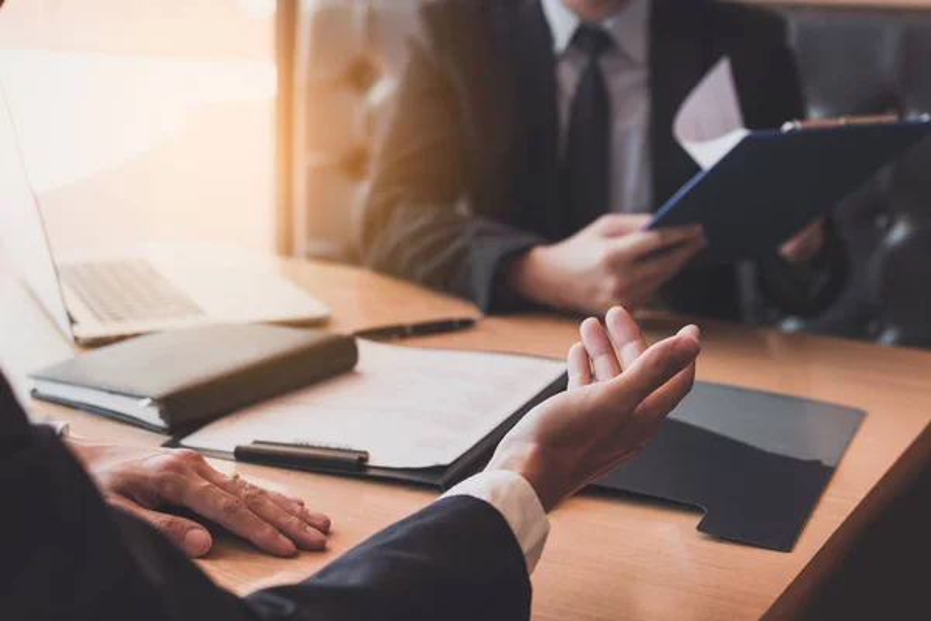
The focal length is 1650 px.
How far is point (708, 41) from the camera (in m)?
2.11
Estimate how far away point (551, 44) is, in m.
2.10
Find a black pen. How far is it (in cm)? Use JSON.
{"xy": [415, 329], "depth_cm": 168.4}
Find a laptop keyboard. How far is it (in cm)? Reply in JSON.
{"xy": [126, 291], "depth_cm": 174.2}
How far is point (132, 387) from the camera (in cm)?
137.6
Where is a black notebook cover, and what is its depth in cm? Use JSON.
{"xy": [197, 371], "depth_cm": 140.0}
